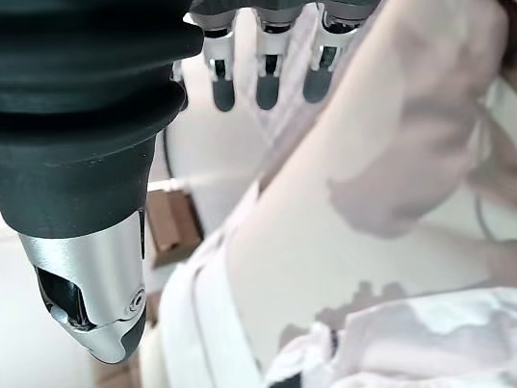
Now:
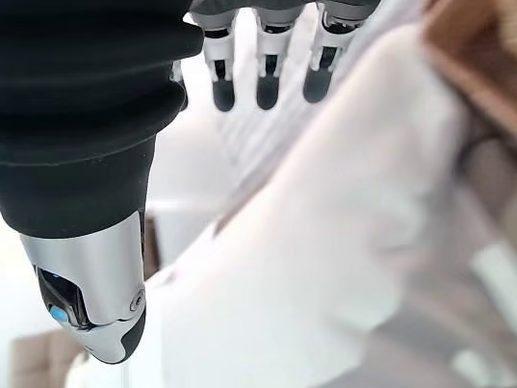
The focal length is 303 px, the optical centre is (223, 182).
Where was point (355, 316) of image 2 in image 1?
[429, 239]
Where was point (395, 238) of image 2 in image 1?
[466, 155]
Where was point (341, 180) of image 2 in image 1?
[398, 107]
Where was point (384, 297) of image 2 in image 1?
[460, 215]
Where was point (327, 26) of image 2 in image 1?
on the gripper
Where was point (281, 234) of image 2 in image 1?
[337, 173]
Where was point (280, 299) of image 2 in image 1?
[344, 237]
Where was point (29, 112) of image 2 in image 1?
on the gripper
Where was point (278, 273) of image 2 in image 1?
[339, 213]
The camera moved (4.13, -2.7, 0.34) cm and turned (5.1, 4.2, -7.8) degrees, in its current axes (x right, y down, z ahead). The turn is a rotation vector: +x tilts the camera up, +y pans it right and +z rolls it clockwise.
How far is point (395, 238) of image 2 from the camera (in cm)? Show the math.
In image 1: (466, 155)
Lens distortion: small
With the camera's turn undone = (466, 155) rotated by (-5.1, -4.2, 7.8) degrees = (431, 213)
Shift in x = 431 − 395 = 36 px
Pixels from centre = 431 − 223 = 208 px
Depth = (focal length × move right − pixels from centre × move ahead) / shift = (303 × 4.13 − 208 × 0.34) / 36 = (1251.39 − 70.72) / 36 = 1180.67 / 36 = 32.8 cm
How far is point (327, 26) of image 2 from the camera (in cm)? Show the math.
In image 1: it moves with the camera, so can't triangulate
Estimated depth ≈ 13.7 cm
